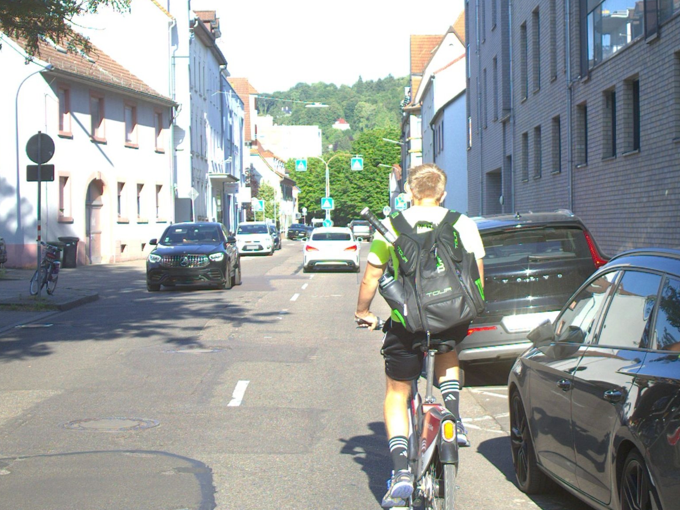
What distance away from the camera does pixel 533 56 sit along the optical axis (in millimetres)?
40699

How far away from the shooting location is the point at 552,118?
37.0 meters

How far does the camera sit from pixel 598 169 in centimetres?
2982

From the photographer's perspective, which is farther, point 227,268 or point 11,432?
point 227,268

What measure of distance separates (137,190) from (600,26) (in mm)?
33229

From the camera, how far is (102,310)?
89.3 ft

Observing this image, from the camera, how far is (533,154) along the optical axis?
136ft

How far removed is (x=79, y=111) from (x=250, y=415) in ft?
139

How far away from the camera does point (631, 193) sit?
1040 inches

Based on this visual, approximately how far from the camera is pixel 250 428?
11687 millimetres

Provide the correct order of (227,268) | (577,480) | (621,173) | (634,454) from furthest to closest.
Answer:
(227,268), (621,173), (577,480), (634,454)

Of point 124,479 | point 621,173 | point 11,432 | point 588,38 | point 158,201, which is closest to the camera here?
point 124,479

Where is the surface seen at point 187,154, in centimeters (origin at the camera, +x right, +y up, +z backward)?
(-690, 451, -6799)

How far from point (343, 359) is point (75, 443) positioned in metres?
7.28

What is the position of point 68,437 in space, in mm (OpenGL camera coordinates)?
(-1978, -1318, -10985)

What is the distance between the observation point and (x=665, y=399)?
20.3 ft

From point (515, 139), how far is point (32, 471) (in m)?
37.1

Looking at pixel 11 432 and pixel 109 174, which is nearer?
pixel 11 432

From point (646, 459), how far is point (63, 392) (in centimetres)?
859

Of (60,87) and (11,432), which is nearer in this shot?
(11,432)

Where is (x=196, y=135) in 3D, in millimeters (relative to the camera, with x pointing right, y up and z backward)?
(-6480, 5372, -68224)

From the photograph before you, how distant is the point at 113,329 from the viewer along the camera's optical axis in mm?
22293

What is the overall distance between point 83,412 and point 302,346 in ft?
21.6
